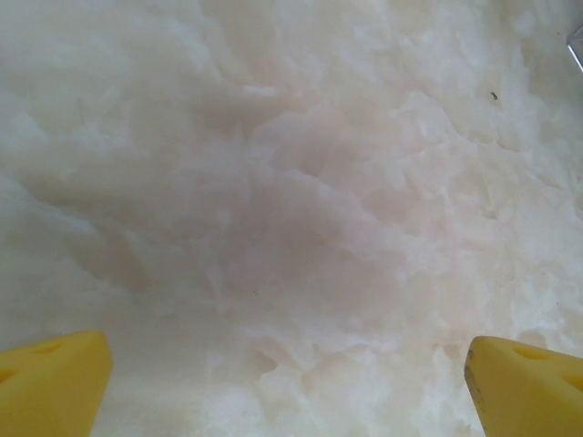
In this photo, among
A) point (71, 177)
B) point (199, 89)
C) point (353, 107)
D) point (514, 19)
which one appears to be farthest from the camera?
point (514, 19)

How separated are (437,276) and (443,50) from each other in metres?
0.124

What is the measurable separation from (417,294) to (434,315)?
14 mm

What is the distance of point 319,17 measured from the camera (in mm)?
165

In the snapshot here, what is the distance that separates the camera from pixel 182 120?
134 mm

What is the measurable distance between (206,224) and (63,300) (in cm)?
5.2

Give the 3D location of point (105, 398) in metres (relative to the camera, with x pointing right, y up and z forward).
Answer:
(-0.057, -0.056, 0.113)

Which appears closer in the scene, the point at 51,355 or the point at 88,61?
the point at 51,355

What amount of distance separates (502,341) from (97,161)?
0.131m

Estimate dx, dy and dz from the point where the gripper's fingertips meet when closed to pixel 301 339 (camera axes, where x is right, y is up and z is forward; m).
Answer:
(0.005, -0.012, 0.048)

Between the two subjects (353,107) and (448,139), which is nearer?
(353,107)

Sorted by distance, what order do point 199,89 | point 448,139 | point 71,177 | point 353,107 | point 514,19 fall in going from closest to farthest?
point 71,177 → point 199,89 → point 353,107 → point 448,139 → point 514,19

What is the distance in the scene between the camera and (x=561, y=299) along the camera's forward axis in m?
0.207

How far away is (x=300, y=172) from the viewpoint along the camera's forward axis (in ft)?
0.495

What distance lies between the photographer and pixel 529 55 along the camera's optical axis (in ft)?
0.744

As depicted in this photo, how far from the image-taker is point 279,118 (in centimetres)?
15.0

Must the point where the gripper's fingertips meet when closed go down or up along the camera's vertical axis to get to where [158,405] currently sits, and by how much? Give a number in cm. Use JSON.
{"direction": "down", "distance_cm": 2.7}

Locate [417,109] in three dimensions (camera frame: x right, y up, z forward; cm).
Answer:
(6.7, 5.7, 18.2)

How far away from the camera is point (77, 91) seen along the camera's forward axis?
122 mm

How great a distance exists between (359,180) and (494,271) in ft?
0.306

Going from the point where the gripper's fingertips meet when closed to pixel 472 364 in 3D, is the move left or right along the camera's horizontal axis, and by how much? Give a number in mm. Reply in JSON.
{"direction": "right", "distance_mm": 48}

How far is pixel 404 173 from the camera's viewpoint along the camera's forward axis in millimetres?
173

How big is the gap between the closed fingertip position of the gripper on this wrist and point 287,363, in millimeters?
49

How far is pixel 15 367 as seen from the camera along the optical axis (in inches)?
2.79

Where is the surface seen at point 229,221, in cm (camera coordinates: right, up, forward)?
(-2.1, 0.0, 13.6)

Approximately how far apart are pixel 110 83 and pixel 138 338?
0.089 meters

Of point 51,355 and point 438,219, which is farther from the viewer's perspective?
point 438,219
